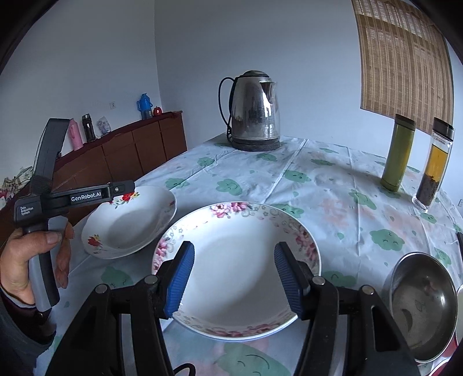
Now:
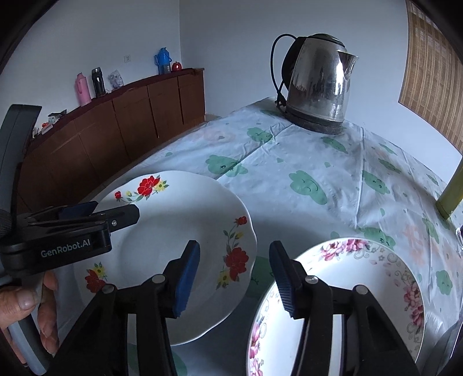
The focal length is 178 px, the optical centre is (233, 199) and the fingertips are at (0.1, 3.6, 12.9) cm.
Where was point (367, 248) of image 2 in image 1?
[250, 207]
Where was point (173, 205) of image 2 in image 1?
[141, 204]
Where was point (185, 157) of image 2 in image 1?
[153, 181]
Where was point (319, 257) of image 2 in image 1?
[211, 215]
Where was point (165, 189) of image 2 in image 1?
[137, 196]
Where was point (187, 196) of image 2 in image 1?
[148, 198]
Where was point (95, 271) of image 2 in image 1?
[94, 237]
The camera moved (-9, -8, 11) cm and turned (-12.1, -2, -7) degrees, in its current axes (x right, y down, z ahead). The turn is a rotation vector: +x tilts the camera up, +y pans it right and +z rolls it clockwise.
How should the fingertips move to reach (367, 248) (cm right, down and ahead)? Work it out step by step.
In image 1: (250, 207)
Lens distortion: too large to triangulate
Estimated depth ≈ 12.4 cm
Right of the camera ≈ 12.2 cm
Down from the camera ≈ 4.5 cm
Offset = (right, down, depth) − fingertips = (12.2, 4.5, 12.4) − (0.1, 3.6, 12.9) = (12.1, 0.9, -0.5) cm
Would closing now pinch that exact spot? no
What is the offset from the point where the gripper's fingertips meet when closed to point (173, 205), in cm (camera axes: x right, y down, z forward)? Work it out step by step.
In image 1: (141, 204)
Lens distortion: small
Corrected for the turn = (141, 204) rotated by (12.1, 2, 7) degrees = (149, 155)
Disparity in y = 155 − 205 = -50 px
Pixels from centre = 155 − 199 = -44 px
Depth = (focal length × move down − pixels from centre × move ahead) / disparity = (178 × (-8) − (-44) × 11) / (-50) = (-1424 − (-484)) / (-50) = -940 / (-50) = 18.8 cm
Right of the camera ≈ -6.6 cm
Down from the camera ≈ 0.7 cm
Offset = (right, down, depth) − fingertips = (-6.6, 0.7, 18.8) − (0.1, 3.6, 12.9) = (-6.7, -2.9, 5.9) cm
Would closing now pinch that exact spot? no
